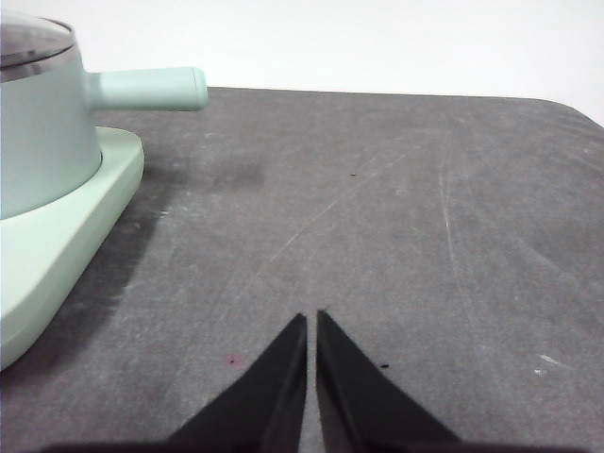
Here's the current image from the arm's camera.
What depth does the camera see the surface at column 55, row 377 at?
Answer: 9.3 in
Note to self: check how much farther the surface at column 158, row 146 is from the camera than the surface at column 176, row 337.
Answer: 9.1 in
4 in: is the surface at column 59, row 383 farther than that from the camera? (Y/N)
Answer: Y
